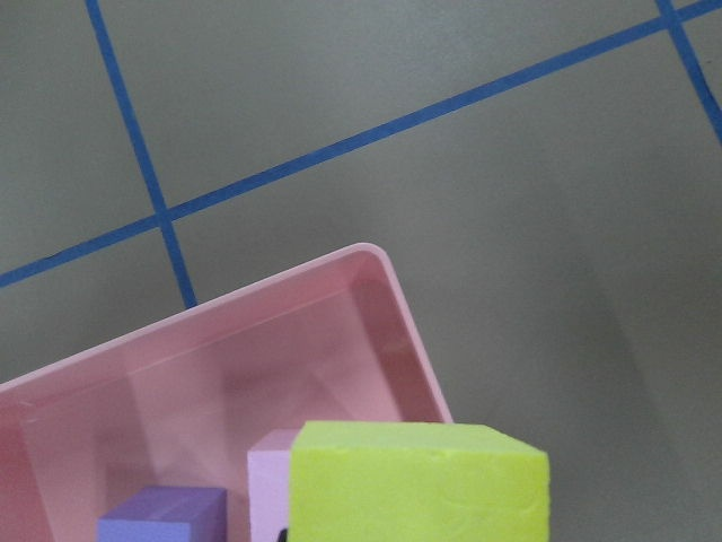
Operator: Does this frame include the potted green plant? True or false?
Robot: False
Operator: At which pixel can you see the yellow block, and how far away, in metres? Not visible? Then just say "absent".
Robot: (417, 480), 0.12 m
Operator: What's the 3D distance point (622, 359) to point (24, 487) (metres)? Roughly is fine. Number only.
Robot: 0.44
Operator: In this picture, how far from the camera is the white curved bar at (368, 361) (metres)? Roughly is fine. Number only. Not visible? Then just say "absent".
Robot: absent
